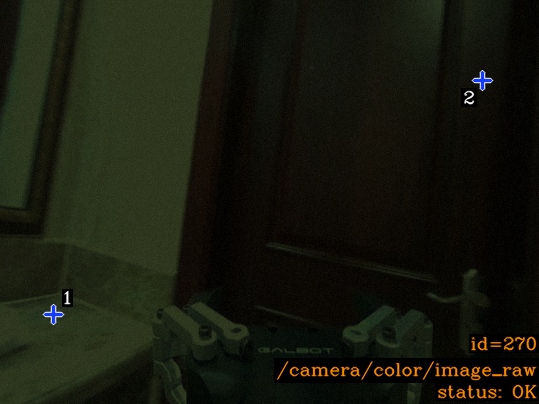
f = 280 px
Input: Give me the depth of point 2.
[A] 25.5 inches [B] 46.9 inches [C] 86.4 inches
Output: A
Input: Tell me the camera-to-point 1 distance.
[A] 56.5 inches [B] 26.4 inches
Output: B
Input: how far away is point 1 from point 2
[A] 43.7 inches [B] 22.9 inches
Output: A
